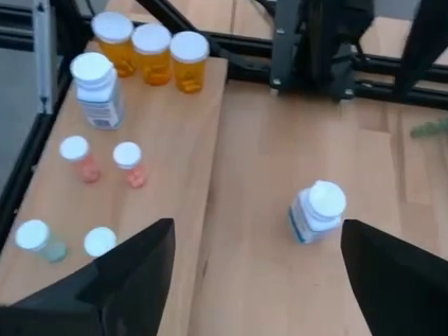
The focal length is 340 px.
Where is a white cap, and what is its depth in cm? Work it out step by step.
Pixel: (151, 37)
Endpoints: (131, 39), (171, 39)
Size in the image = 171 - 131 = 40 px
Physical size ~ 4.6 cm
Depth = focal length * physical size / size in the image = 340 * 4.6 / 40 = 39.1 cm
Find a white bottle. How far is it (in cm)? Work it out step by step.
Pixel: (318, 207)
Endpoints: (302, 190), (331, 230)
Size in the image = sqrt((331 - 302)**2 + (230 - 190)**2) = 49 px
Physical size ~ 5.2 cm
Depth = focal length * physical size / size in the image = 340 * 5.2 / 49 = 36.1 cm
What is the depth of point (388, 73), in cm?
54.0
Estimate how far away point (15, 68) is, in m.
1.52
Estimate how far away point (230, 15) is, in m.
0.58
